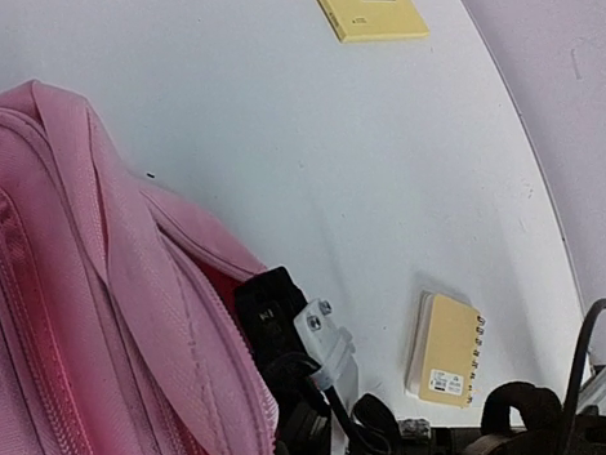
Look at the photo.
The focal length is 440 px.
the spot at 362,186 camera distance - 0.435 m
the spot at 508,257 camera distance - 0.507 m
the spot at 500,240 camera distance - 0.507 m
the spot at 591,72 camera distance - 0.512 m
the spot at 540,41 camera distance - 0.568 m
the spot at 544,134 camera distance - 0.597 m
